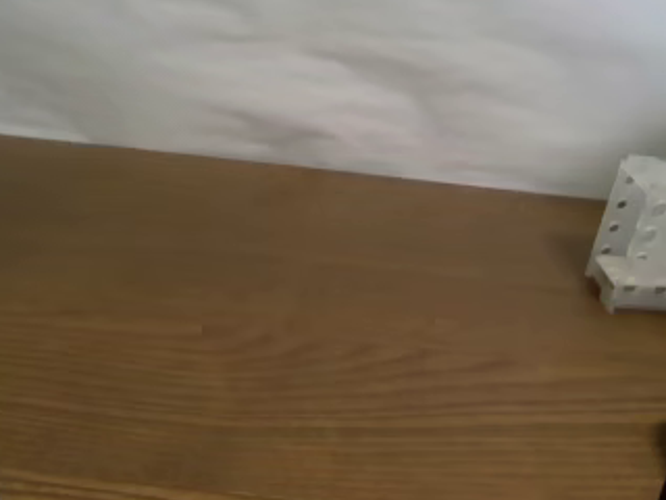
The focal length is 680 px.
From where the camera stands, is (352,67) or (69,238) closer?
(69,238)

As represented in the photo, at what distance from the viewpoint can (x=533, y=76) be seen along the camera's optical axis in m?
0.581

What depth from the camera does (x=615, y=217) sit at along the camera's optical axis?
0.467 metres

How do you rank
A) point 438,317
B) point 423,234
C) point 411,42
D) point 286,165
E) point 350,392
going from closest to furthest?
point 350,392 < point 438,317 < point 423,234 < point 411,42 < point 286,165

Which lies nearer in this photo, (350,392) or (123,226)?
(350,392)

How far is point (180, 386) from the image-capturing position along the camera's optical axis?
0.362 metres

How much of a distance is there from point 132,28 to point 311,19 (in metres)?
0.154

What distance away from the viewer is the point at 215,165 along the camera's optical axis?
61.7cm

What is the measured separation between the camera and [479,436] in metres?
0.351

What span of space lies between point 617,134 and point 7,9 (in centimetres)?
54.3

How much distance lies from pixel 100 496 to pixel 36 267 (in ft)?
0.668

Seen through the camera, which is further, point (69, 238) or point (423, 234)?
point (423, 234)

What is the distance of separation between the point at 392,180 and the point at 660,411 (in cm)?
32.0

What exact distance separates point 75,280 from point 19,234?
0.248 ft

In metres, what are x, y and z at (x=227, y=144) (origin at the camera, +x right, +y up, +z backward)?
(-0.097, 0.097, -0.625)

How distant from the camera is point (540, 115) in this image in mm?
598

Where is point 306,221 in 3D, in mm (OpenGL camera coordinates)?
(-21, 22, -537)

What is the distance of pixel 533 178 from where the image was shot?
628 mm

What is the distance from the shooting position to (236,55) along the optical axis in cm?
58.3

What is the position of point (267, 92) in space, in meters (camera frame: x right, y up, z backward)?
(-0.058, 0.139, -0.598)

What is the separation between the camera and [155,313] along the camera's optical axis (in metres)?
0.416

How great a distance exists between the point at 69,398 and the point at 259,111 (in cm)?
33.8

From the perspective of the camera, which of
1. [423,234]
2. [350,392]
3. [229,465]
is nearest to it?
[229,465]
